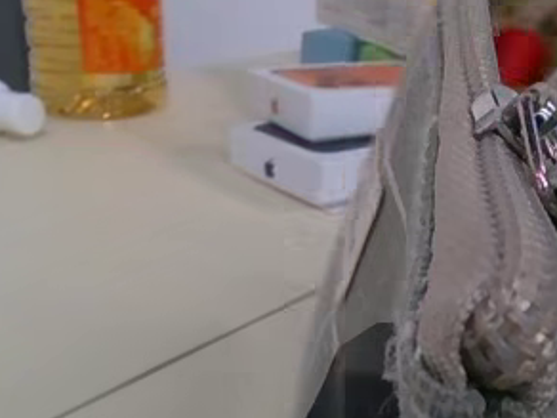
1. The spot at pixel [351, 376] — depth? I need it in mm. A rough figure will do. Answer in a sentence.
In camera coordinates, the spot at pixel [351, 376] has a depth of 71mm.
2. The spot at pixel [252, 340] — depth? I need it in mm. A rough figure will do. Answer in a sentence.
In camera coordinates, the spot at pixel [252, 340] has a depth of 286mm.
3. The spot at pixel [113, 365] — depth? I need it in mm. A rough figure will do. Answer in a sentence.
In camera coordinates, the spot at pixel [113, 365] has a depth of 269mm.
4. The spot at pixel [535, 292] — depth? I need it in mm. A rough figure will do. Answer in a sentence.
In camera coordinates, the spot at pixel [535, 292] has a depth of 60mm.
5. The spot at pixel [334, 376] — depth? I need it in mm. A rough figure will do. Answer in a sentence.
In camera coordinates, the spot at pixel [334, 376] has a depth of 73mm.
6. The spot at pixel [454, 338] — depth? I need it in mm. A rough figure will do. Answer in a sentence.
In camera coordinates, the spot at pixel [454, 338] has a depth of 58mm.
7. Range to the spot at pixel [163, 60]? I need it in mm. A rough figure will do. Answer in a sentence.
The distance from the camera to the spot at pixel [163, 60] is 589mm.
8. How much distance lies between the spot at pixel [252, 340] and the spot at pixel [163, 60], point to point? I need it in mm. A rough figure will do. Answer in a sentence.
In the real scene, the spot at pixel [252, 340] and the spot at pixel [163, 60] are separated by 351mm, point to point.
